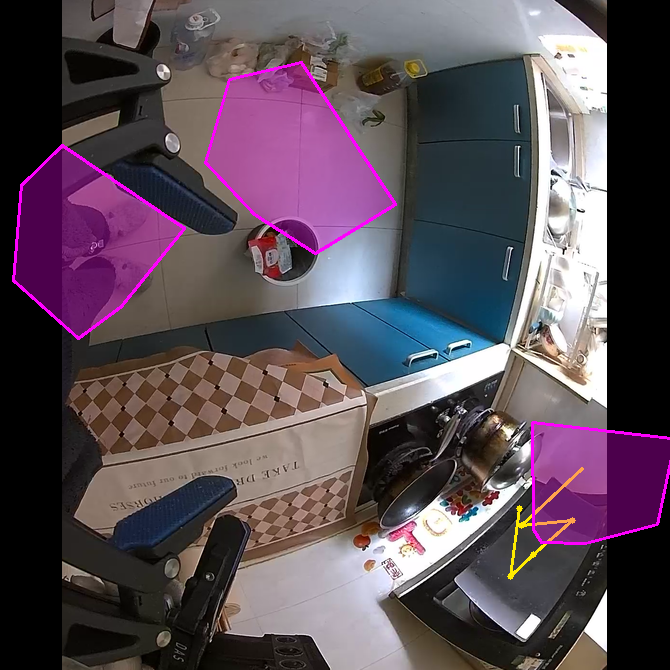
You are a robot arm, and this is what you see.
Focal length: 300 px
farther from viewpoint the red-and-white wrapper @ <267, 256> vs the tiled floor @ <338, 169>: tiled floor
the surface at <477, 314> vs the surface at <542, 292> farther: surface at <477, 314>
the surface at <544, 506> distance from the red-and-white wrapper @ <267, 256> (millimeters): 1279
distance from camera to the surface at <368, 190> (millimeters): 1279
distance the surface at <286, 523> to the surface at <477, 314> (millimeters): 1069
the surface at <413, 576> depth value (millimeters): 676
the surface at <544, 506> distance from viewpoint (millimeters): 653
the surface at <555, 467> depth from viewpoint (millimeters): 851
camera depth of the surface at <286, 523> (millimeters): 736
